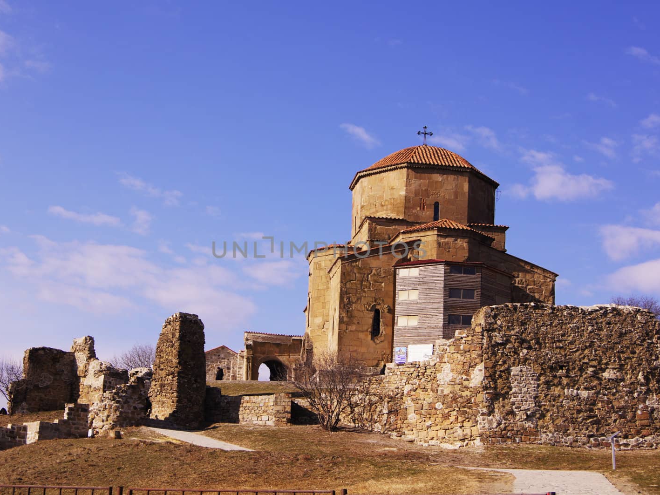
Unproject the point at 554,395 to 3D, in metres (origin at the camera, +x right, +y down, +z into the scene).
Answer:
(5.87, 3.87, 23.63)

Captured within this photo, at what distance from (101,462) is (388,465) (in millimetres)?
6578

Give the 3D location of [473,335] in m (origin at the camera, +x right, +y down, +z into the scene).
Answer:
(3.87, 2.38, 24.34)

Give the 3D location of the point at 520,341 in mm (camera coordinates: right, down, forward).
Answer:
(5088, 2501, 24088)

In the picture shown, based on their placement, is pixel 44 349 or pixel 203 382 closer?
pixel 203 382

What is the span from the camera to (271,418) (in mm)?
26994

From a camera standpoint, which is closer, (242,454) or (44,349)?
(242,454)

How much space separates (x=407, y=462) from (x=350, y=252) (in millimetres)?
24113

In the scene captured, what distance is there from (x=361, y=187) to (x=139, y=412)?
2308cm

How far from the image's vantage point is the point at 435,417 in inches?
962

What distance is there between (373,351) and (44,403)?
13858 mm

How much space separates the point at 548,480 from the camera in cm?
1819

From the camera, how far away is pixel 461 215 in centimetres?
4431

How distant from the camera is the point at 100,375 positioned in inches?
1145

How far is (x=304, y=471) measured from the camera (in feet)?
62.9

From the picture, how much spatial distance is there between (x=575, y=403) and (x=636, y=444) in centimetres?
181

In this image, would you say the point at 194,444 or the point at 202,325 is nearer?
the point at 194,444

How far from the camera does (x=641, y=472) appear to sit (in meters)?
18.9

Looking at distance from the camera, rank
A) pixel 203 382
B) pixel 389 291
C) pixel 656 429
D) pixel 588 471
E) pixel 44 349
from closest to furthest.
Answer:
pixel 588 471
pixel 656 429
pixel 203 382
pixel 44 349
pixel 389 291

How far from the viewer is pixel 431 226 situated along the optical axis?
39.9m

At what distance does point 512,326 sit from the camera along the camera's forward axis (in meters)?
24.3

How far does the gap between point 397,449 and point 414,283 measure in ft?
51.2

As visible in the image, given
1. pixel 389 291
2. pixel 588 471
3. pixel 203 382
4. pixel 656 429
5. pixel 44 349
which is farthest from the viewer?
pixel 389 291
